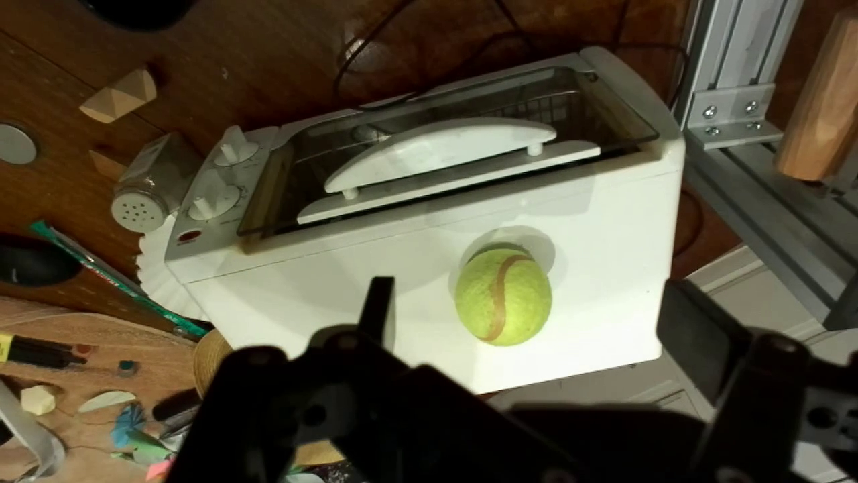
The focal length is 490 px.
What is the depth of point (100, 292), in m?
0.60
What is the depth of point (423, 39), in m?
0.45
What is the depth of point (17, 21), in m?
0.41
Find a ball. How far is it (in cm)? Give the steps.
Pixel: (501, 286)
Edges: (503, 248), (503, 345)
Span in pixels = 345 − 248 = 97 px
Physical span ≈ 6.4 cm
Depth = focal length × physical span ÷ span in pixels = 490 × 6.4 ÷ 97 = 32.3 cm
